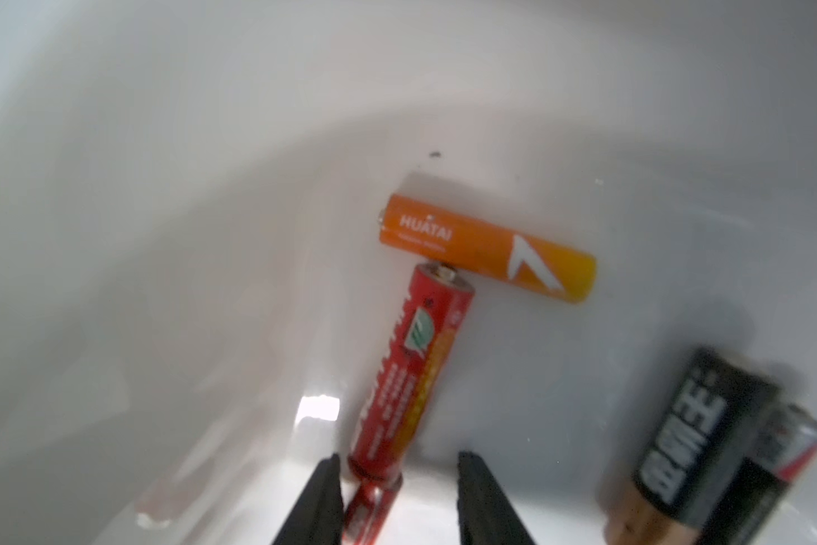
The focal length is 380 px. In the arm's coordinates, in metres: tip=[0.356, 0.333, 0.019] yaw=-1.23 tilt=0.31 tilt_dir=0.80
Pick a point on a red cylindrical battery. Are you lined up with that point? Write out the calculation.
Red cylindrical battery: at (405, 369)
Spot straight below the gripper: (390, 470)
Error right in the picture ≈ 0.005 m
Error up in the picture ≈ 0.028 m
Picture right, in the arm's axes = (cos(yaw), sin(yaw)) = (cos(-1.23), sin(-1.23)) = (0.334, -0.942)
Picture up, in the arm's axes = (-sin(yaw), cos(yaw)) = (0.942, 0.334)
Move = error right × picture right + error up × picture up = 0.005 × (0.334, -0.942) + 0.028 × (0.942, 0.334) = (0.028, 0.005) m
Target = tip + move = (0.356, 0.333) + (0.028, 0.005) = (0.384, 0.338) m
Distance to move = √(0.028² + 0.005²) = 0.028 m
Lined up (within 0.02 m)? 0.028 ≥ 0.02, so no
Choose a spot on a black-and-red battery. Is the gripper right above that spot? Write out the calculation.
Black-and-red battery: at (762, 490)
Spot straight below the gripper: (390, 470)
Error right in the picture ≈ 0.083 m
Error up in the picture ≈ 0.006 m, after correcting for the viewing angle (in raw pixels, the point is below the landing spot)
Picture right, in the arm's axes = (cos(yaw), sin(yaw)) = (cos(-1.23), sin(-1.23)) = (0.334, -0.942)
Picture up, in the arm's axes = (-sin(yaw), cos(yaw)) = (0.942, 0.334)
Move = error right × picture right + error up × picture up = 0.083 × (0.334, -0.942) + 0.006 × (0.942, 0.334) = (0.033, -0.076) m
Target = tip + move = (0.356, 0.333) + (0.033, -0.076) = (0.389, 0.257) m
Distance to move = √(0.033² + (-0.076)²) = 0.083 m
Lined up (within 0.02 m)? 0.083 ≥ 0.02, so no
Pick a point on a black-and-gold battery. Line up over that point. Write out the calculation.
Black-and-gold battery: at (684, 450)
Spot straight below the gripper: (390, 470)
Error right in the picture ≈ 0.065 m
Error up in the picture ≈ 0.013 m
Picture right, in the arm's axes = (cos(yaw), sin(yaw)) = (cos(-1.23), sin(-1.23)) = (0.334, -0.942)
Picture up, in the arm's axes = (-sin(yaw), cos(yaw)) = (0.942, 0.334)
Move = error right × picture right + error up × picture up = 0.065 × (0.334, -0.942) + 0.013 × (0.942, 0.334) = (0.034, -0.057) m
Target = tip + move = (0.356, 0.333) + (0.034, -0.057) = (0.390, 0.276) m
Distance to move = √(0.034² + (-0.057)²) = 0.066 m
Lined up to begin with (within 0.02 m)? 0.066 ≥ 0.02, so no
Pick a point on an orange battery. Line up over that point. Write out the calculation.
Orange battery: at (487, 252)
Spot straight below the gripper: (390, 470)
Error right in the picture ≈ 0.022 m
Error up in the picture ≈ 0.052 m
Picture right, in the arm's axes = (cos(yaw), sin(yaw)) = (cos(-1.23), sin(-1.23)) = (0.334, -0.942)
Picture up, in the arm's axes = (-sin(yaw), cos(yaw)) = (0.942, 0.334)
Move = error right × picture right + error up × picture up = 0.022 × (0.334, -0.942) + 0.052 × (0.942, 0.334) = (0.056, -0.003) m
Target = tip + move = (0.356, 0.333) + (0.056, -0.003) = (0.412, 0.330) m
Distance to move = √(0.056² + (-0.003)²) = 0.056 m
Lined up to begin with (within 0.02 m)? 0.056 ≥ 0.02, so no
